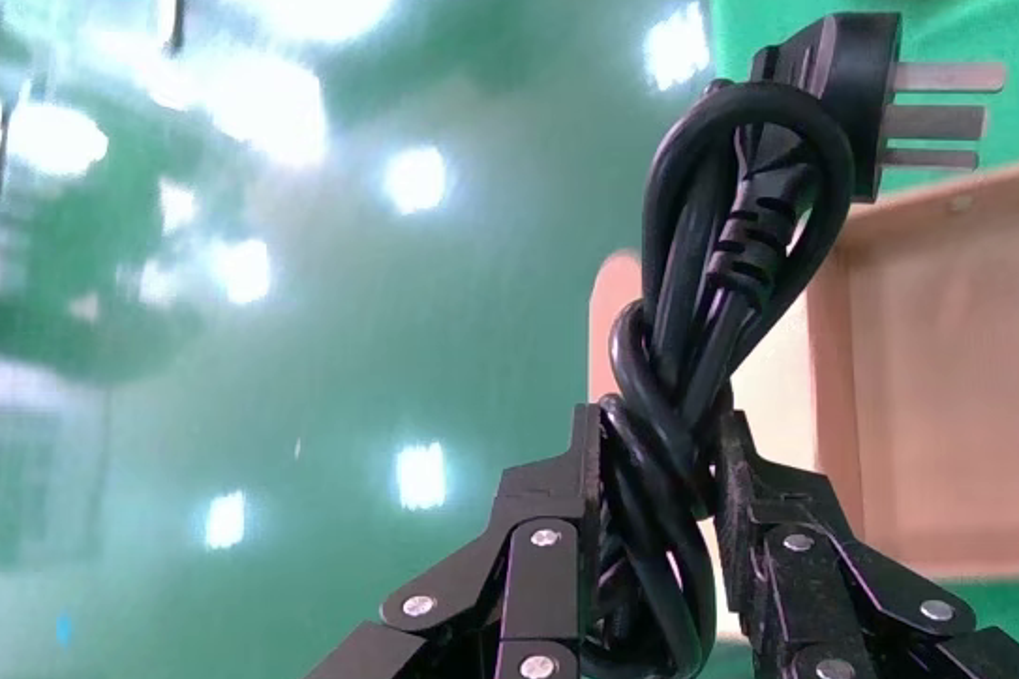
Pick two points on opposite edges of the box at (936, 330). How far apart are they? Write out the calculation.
Real span ≈ 23.7 cm
Endpoints: (917, 190), (972, 578)
Span in the image = √((972 − 917)² + (578 − 190)²) = 392 px
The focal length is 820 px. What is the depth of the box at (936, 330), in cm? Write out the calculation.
Depth = focal length × real span / span in the image = 820 × 23.7 / 392 = 49.6 cm
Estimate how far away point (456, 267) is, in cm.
75.9
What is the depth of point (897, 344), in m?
0.524
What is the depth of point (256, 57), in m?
0.984
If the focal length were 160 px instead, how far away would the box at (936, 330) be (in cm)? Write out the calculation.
Depth = focal length × real span / span in the image = 160 × 23.7 / 392 = 9.7 cm
